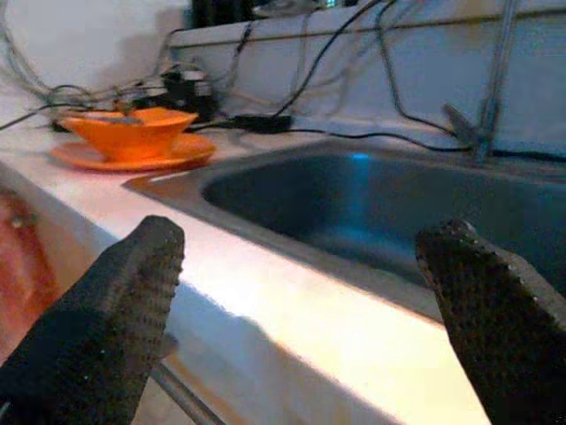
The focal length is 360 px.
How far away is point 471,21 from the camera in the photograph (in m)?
0.497

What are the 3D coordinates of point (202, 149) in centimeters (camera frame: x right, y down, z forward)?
(-12.5, -8.7, 54.2)

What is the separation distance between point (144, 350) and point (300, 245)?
19.0 cm

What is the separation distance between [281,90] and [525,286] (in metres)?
0.768

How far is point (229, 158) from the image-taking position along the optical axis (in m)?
0.541

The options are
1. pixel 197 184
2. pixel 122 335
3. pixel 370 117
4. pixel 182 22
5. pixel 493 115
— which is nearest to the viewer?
pixel 122 335

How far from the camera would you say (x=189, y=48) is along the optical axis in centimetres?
97.4

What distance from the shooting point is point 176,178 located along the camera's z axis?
1.393 feet

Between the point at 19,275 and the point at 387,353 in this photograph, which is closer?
the point at 387,353

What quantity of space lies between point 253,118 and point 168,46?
0.443 metres

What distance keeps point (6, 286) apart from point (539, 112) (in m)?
0.809

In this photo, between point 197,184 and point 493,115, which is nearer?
point 197,184

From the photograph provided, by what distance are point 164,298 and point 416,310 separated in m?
0.144

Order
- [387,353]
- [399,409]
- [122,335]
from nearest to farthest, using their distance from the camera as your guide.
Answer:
[122,335] → [399,409] → [387,353]

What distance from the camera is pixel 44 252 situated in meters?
0.543

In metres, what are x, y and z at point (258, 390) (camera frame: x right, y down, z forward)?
(-0.013, 0.096, 0.185)

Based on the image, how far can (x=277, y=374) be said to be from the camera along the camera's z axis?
0.549ft

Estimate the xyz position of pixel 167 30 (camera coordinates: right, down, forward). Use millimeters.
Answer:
(-335, -505, 1016)

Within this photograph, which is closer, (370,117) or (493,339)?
(493,339)

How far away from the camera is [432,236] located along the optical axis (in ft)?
0.299

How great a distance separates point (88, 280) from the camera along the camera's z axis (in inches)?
2.63

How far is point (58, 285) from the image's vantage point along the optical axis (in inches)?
21.01

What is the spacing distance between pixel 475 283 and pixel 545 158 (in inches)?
21.45
